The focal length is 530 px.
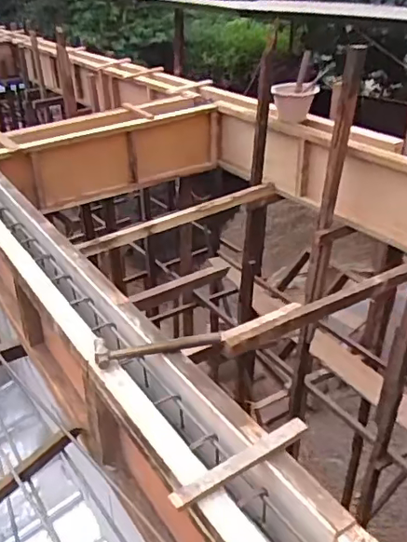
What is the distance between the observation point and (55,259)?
1677 mm

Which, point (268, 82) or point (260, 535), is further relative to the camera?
point (268, 82)

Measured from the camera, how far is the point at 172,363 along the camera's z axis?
1270 mm

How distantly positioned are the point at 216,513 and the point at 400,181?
1.96 m

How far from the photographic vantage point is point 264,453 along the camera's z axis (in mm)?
1030

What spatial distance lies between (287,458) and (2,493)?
28.82 inches

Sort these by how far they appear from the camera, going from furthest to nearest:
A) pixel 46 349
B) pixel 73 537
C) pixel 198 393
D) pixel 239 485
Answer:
pixel 73 537
pixel 46 349
pixel 198 393
pixel 239 485

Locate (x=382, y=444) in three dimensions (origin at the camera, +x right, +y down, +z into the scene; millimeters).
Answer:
(854, 844, 2649)

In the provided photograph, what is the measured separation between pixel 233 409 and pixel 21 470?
1.956ft

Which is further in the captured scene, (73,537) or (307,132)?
(307,132)

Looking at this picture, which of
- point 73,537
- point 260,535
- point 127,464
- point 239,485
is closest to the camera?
point 260,535

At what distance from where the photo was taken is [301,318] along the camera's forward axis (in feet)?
6.52

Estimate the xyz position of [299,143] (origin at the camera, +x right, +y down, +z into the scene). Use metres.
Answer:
(0.474, -0.641, 2.766)

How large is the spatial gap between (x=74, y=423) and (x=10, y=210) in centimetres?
95.4

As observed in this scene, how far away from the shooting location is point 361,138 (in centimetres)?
259.1

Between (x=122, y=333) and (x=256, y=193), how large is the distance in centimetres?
168.2

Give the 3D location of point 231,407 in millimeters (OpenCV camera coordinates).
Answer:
(57, 295, 1145)

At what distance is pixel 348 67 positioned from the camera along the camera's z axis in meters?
2.29

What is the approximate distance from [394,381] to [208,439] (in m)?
1.85

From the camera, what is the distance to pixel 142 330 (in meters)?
1.35

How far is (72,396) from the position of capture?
168.3cm

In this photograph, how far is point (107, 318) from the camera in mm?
1452
